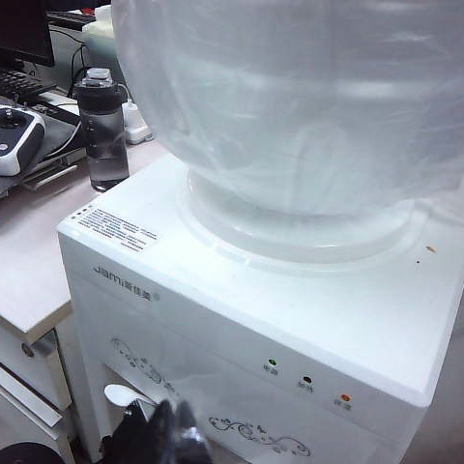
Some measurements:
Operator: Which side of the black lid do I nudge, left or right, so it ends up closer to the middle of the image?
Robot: left
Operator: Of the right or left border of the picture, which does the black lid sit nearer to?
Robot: left
